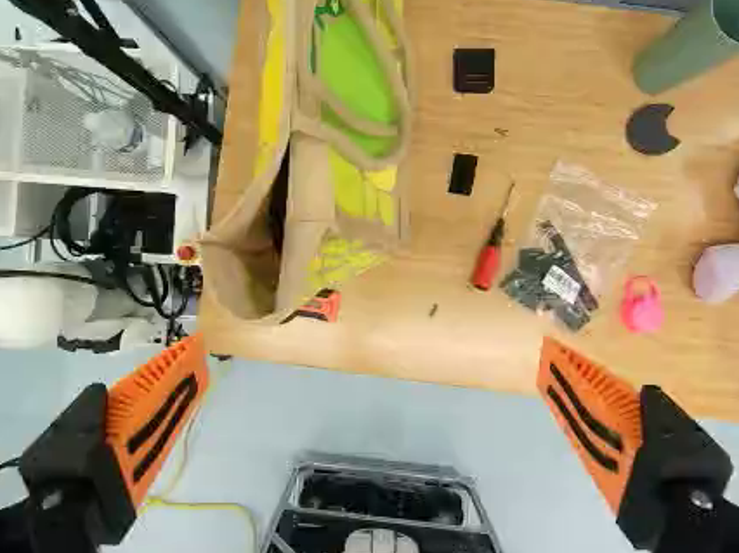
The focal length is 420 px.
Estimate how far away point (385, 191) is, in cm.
56.8
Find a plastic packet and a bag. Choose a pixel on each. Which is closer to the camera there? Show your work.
Plastic packet: pixel (585, 229), depth ≈ 61.6 cm
Bag: pixel (318, 214), depth ≈ 35.1 cm
Comparison: 35.1 < 61.6
Answer: bag
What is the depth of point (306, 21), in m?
0.37
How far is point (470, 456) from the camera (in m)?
1.27
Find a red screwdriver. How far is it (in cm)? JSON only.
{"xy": [488, 264], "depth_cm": 59.6}
